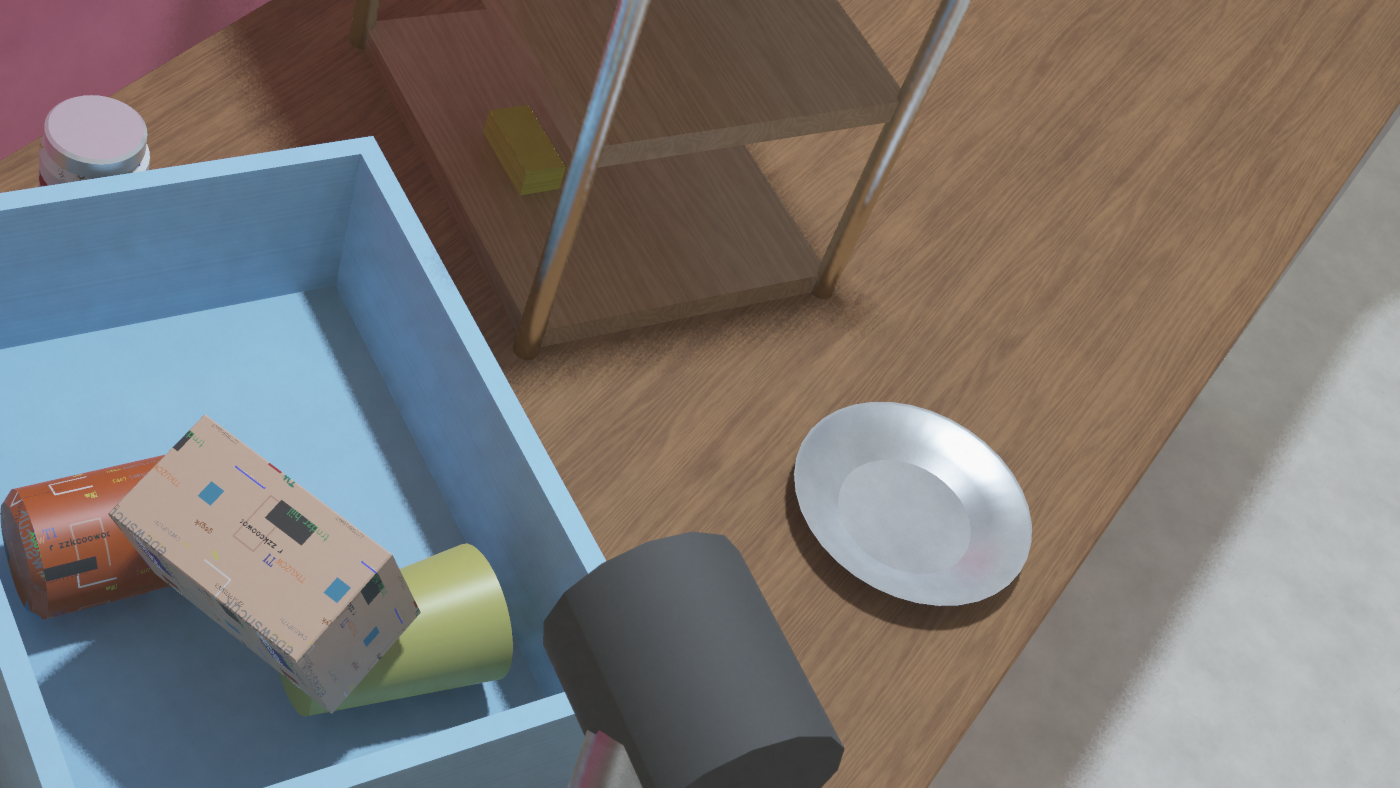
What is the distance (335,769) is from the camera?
2.960ft

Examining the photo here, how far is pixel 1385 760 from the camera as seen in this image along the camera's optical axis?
2.134 metres

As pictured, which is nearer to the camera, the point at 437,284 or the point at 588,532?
the point at 588,532

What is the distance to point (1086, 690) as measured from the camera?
82.03 inches

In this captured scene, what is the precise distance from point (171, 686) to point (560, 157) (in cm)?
48.9

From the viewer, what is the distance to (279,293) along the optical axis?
1227 millimetres

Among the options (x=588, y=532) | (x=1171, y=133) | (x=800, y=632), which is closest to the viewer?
(x=588, y=532)

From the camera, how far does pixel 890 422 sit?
4.214 feet

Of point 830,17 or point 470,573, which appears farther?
point 830,17

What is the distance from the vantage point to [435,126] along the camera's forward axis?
134.4 cm

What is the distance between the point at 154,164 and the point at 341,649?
1.528 feet

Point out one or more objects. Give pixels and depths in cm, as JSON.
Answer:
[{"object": "block", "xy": [524, 149], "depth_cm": 132.0}]

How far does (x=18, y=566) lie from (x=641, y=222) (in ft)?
1.621

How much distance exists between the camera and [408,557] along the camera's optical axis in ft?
3.706

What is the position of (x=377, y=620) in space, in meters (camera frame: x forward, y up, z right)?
(0.962, -0.112, -0.159)

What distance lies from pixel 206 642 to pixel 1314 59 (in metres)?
1.137

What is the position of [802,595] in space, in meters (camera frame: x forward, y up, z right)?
(1.193, -0.123, 0.063)

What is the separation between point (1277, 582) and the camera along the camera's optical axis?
226.1 cm
